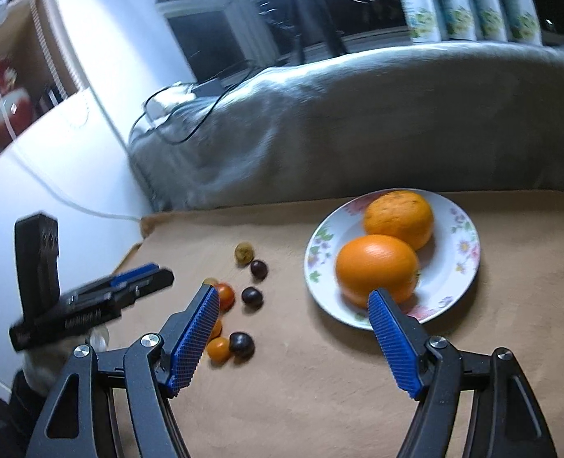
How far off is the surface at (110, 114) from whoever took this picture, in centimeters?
It's about 43.8 centimeters away.

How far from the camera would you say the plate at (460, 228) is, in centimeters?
It's roughly 20.9 centimeters from the lens.

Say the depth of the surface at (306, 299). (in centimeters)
26.3 centimeters or so.

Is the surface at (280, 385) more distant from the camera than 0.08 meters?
yep

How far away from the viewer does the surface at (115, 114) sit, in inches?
About 17.7 inches from the camera.

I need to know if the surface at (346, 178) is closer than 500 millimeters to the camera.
yep

